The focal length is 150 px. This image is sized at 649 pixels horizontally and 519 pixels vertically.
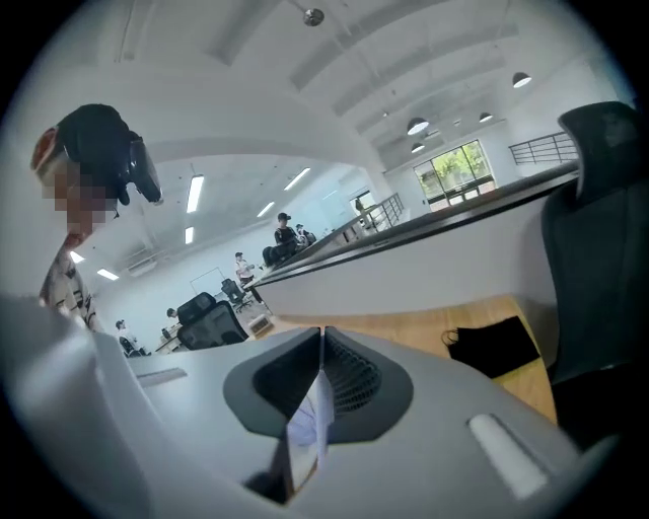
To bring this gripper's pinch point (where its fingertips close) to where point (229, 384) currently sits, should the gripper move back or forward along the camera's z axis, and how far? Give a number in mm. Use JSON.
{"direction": "back", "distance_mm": 64}

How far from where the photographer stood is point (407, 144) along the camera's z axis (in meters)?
4.402

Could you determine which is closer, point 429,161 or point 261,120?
point 261,120

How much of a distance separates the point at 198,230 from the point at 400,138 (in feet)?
26.429

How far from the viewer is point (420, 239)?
35.9 cm

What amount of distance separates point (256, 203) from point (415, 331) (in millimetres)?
6092

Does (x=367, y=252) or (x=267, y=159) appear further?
(x=267, y=159)

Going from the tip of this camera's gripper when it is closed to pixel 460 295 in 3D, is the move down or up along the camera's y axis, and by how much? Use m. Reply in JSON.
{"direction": "down", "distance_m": 0.067}

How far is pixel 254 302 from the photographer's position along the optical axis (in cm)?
430.3

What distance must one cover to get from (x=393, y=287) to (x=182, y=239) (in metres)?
6.463

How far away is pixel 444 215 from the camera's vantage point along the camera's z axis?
355mm

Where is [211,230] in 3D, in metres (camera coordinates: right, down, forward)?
(-4.228, -0.846, 4.962)

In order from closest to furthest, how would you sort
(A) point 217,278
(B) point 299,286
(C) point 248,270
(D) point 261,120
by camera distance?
(B) point 299,286 → (D) point 261,120 → (C) point 248,270 → (A) point 217,278

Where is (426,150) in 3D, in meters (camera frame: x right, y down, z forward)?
(3.561, -3.597, 4.197)

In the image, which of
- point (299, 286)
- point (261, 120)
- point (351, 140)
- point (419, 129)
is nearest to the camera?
point (299, 286)

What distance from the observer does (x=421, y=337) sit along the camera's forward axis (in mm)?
348

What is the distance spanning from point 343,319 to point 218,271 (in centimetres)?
592.2

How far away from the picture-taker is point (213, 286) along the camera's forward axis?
4.682m

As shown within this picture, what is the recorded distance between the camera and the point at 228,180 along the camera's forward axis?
3656 millimetres

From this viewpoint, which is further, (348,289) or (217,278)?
(217,278)

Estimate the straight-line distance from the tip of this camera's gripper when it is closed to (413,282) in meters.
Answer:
0.406

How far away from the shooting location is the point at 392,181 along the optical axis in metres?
5.221

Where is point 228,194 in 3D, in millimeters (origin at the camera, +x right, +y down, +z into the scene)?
(-3044, -1879, 4246)

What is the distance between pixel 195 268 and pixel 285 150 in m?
5.290

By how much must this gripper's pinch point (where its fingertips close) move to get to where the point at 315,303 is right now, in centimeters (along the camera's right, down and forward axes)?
(-3.4, 18.2, 58.8)

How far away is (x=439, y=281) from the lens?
0.366m

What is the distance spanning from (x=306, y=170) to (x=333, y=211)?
5.301 feet
